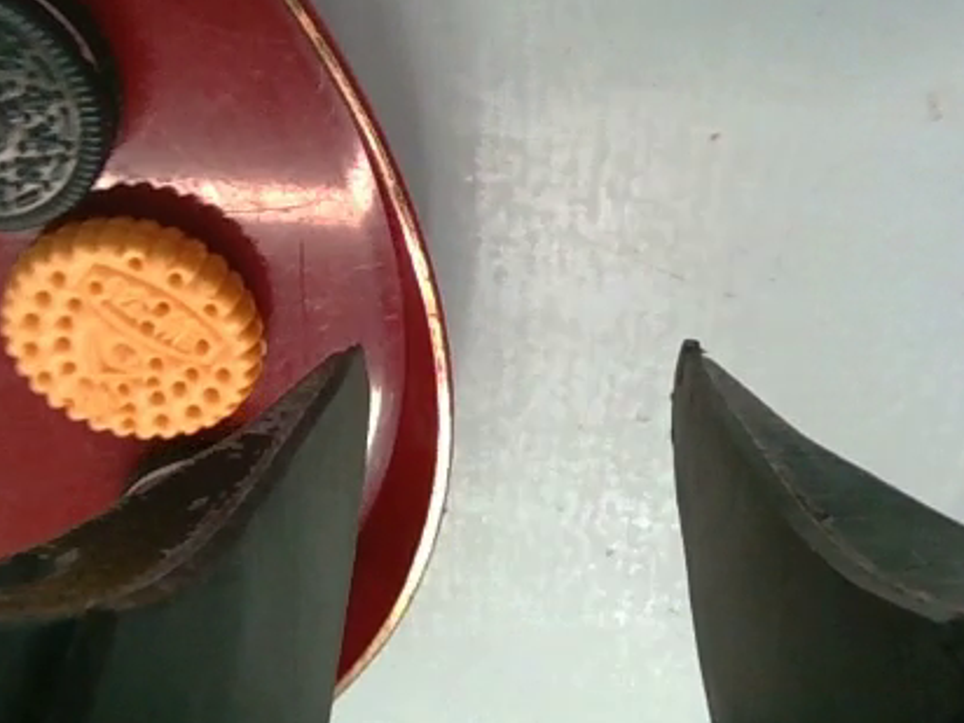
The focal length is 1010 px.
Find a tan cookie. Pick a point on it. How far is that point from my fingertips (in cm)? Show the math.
Where the fingertips would meet: pixel (518, 377), depth: about 14.9 cm
Tan cookie: pixel (132, 326), depth: about 18.7 cm
Ahead = object depth - fingertip depth = 18.7 - 14.9 = 3.8 cm
Right of the fingertips: about -7.2 cm
Down from the fingertips: about -0.5 cm
Distance = sqrt(ahead^2 + right^2 + down^2) = sqrt(3.8^2 + (-7.2)^2 + (-0.5)^2) = 8.2 cm
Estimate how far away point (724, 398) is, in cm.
12.3
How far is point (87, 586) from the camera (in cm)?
7.0
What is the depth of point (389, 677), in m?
0.270
